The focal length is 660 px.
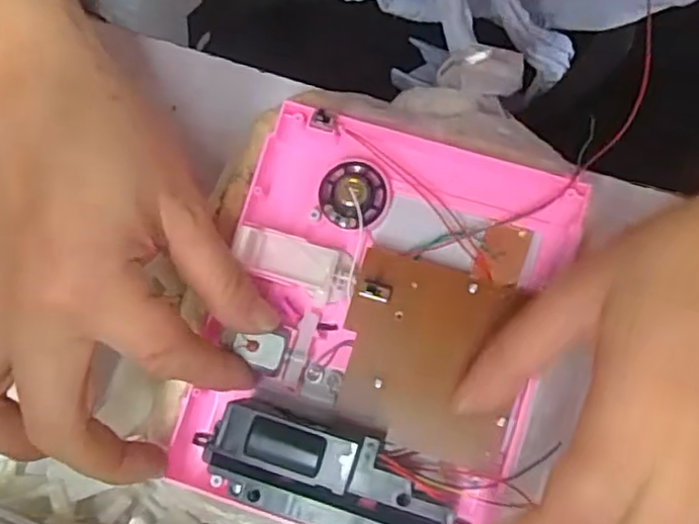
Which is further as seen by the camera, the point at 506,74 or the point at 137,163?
the point at 506,74

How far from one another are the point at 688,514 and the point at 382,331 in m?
0.126

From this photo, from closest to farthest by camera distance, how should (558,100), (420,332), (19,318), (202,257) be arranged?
(19,318) → (202,257) → (420,332) → (558,100)

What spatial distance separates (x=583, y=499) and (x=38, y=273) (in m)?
0.174

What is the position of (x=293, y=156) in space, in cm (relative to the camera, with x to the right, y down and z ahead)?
(-2.3, -4.5, 28.3)

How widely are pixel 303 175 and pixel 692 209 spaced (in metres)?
0.150

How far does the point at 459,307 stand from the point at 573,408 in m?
0.059

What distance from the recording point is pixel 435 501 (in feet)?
0.773

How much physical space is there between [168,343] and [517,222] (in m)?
0.147

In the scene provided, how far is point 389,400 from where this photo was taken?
260 millimetres

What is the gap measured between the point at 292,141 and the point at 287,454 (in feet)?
0.428

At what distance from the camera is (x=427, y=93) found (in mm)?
289

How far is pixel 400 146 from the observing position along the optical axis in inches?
10.80

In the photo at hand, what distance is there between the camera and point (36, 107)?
21.6cm

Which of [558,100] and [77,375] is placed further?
[558,100]

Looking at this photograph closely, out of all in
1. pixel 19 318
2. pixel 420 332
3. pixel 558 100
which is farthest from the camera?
pixel 558 100

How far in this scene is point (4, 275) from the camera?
8.25 inches

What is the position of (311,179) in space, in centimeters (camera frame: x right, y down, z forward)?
(-1.6, -3.5, 28.2)

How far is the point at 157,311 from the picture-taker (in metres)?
0.219

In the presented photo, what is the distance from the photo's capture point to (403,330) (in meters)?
0.264

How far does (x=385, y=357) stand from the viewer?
26.3 cm

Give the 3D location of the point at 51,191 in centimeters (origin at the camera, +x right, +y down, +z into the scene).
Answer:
(-9.2, -2.1, 20.8)
